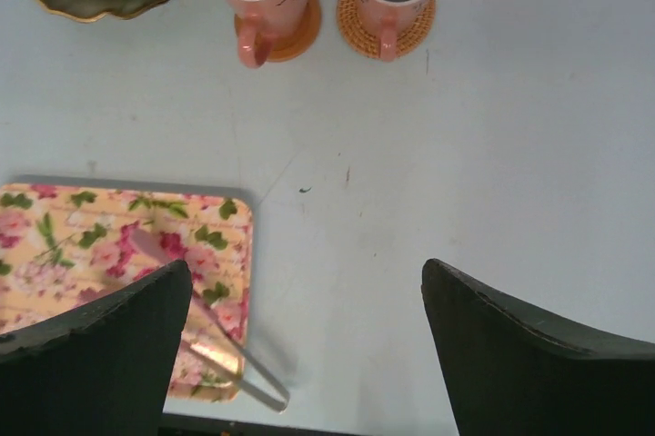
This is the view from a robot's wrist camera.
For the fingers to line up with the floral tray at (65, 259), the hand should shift 266 mm left.
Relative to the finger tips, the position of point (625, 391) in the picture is lower.
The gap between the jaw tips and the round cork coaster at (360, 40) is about 326 mm.
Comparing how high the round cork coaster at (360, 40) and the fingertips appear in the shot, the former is higher.
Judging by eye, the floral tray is 432 mm from the camera.
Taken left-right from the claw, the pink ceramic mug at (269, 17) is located 30 mm left.
